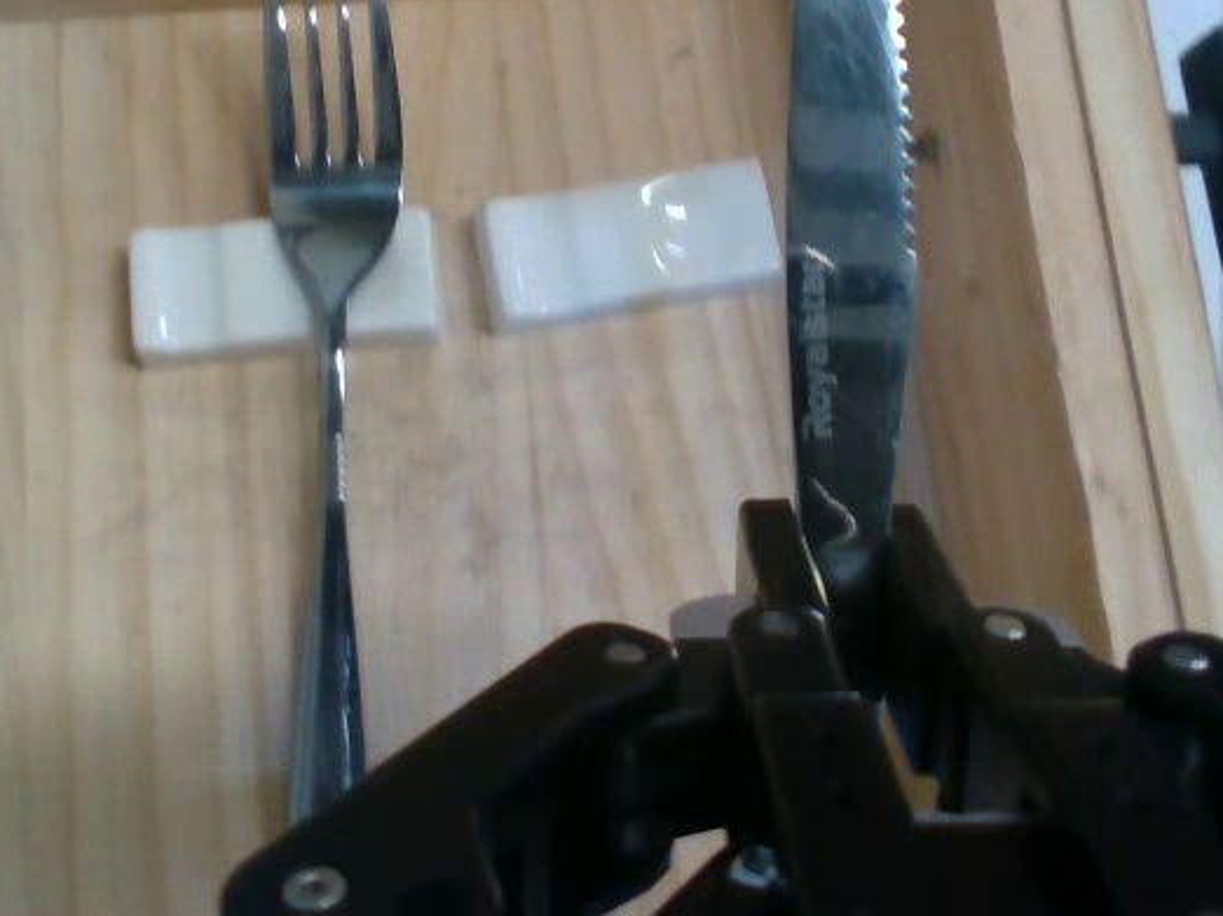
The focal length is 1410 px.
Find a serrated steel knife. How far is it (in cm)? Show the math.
Location: (849, 226)
Endpoints: (788, 193), (910, 193)
Size in pixels = 910 − 788 = 122 px
True size ≈ 1.4 cm
Distance from the camera = focal length × true size ÷ size in pixels = 1410 × 1.4 ÷ 122 = 16.2 cm
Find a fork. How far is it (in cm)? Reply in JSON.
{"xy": [333, 202], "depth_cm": 34.6}
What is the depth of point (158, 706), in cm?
33.9
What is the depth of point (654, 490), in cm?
36.1
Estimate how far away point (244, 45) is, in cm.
37.7
